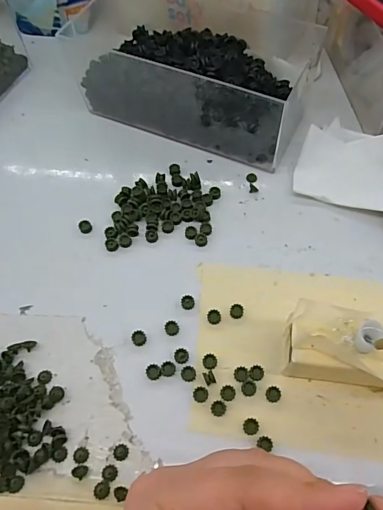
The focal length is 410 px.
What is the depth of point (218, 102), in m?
0.314
